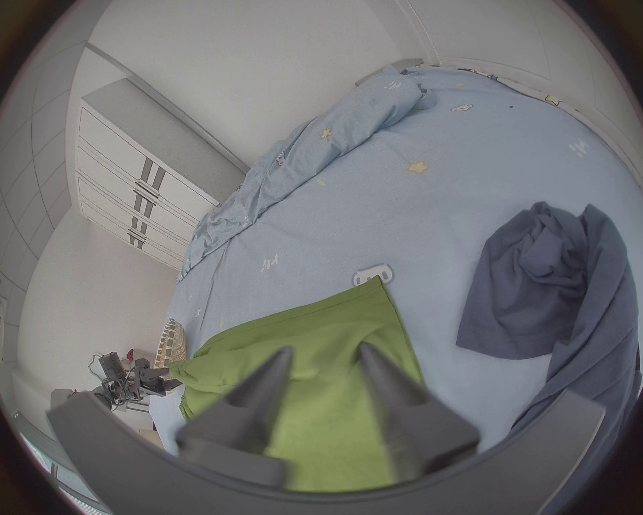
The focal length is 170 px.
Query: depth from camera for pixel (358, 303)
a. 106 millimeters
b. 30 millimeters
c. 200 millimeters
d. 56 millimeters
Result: c.
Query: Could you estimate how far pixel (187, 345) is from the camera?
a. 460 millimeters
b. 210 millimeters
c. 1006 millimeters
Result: a.
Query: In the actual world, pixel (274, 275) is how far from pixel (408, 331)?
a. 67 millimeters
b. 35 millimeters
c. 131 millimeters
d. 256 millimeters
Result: d.
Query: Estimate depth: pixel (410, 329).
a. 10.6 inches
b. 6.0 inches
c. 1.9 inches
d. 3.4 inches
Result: b.
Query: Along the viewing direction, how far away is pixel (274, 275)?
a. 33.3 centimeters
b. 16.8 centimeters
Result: a.
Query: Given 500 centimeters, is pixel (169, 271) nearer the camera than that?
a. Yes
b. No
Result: a.
